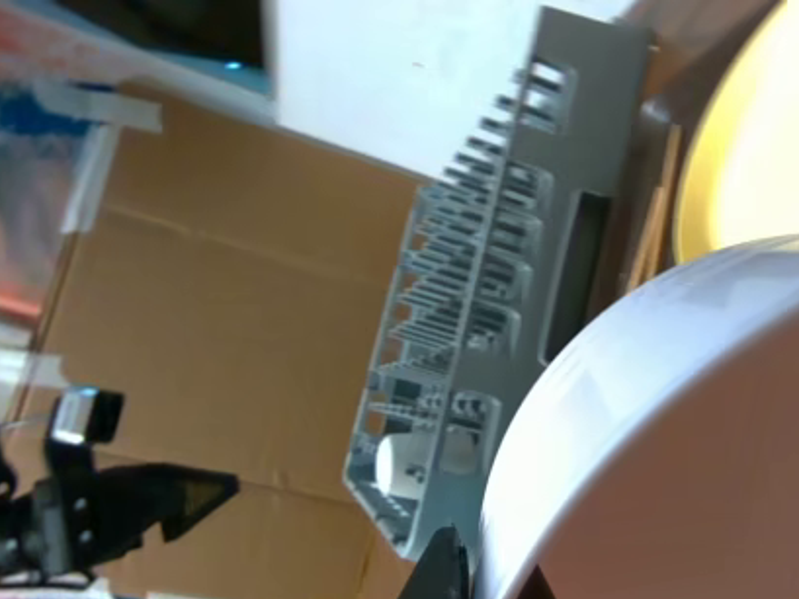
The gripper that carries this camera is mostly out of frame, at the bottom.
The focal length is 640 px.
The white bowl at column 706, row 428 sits 0.05 meters from the gripper's fingertips.
